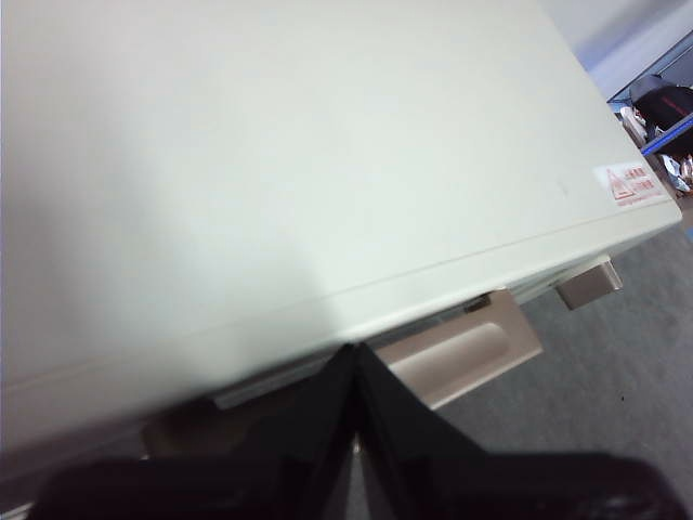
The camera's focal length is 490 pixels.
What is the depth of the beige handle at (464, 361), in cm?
16.3
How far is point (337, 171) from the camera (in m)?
0.15
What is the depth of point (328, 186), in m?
0.15
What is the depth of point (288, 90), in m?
0.15
